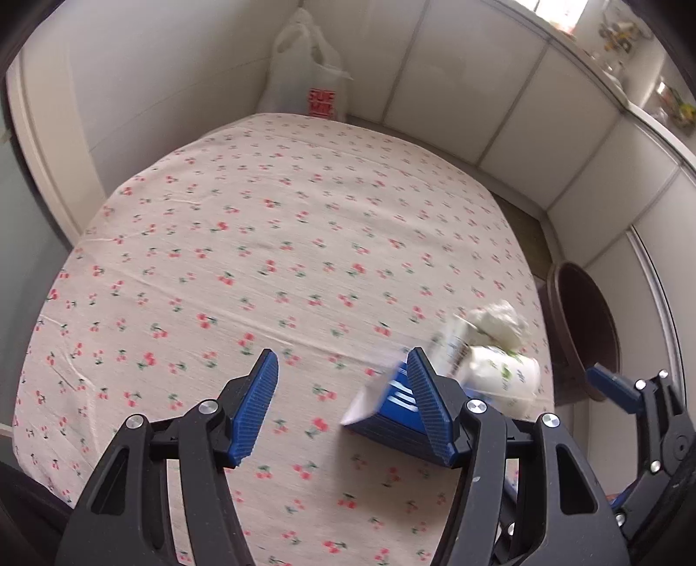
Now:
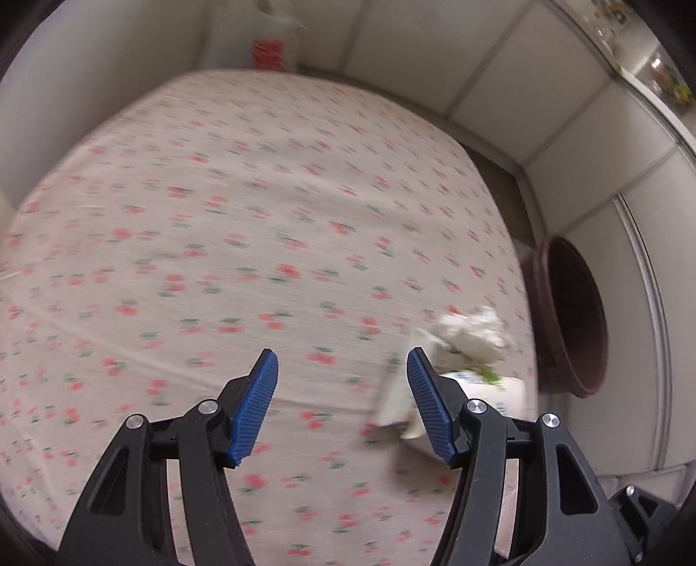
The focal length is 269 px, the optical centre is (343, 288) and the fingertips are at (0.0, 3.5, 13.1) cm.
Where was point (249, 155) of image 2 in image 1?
[323, 184]
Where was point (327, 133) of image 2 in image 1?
[381, 173]
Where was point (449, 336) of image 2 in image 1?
[477, 321]
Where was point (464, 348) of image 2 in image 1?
[489, 330]
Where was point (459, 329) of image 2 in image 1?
[484, 315]
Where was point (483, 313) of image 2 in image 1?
[503, 304]
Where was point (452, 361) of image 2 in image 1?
[480, 340]
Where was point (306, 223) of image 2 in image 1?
[370, 237]
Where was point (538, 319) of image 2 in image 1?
[552, 332]
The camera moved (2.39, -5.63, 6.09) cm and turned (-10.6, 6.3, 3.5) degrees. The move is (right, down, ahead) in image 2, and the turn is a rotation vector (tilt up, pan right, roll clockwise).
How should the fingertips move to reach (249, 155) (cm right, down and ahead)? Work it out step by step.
In image 1: (323, 184)
Lens distortion: too large to triangulate
Depth by eye ≈ 22.9 cm
Right of the camera ≈ -9.1 cm
Down from the camera ≈ -13.0 cm
From the fingertips = (right, down, depth) - fingertips = (-9.1, -13.0, 22.9) - (0.0, 3.5, 13.1) = (-9.1, -16.5, 9.8) cm
Would the fingertips close on that exact spot? no
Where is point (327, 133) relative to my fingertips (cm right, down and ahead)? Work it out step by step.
In image 1: (381, 173)
Lens distortion: too large to triangulate
Depth by eye ≈ 27.2 cm
Right of the camera ≈ -1.8 cm
Down from the camera ≈ -17.9 cm
From the fingertips = (right, down, depth) - fingertips = (-1.8, -17.9, 27.2) - (0.0, 3.5, 13.1) = (-1.8, -21.4, 14.1) cm
Would the fingertips close on that exact spot? no
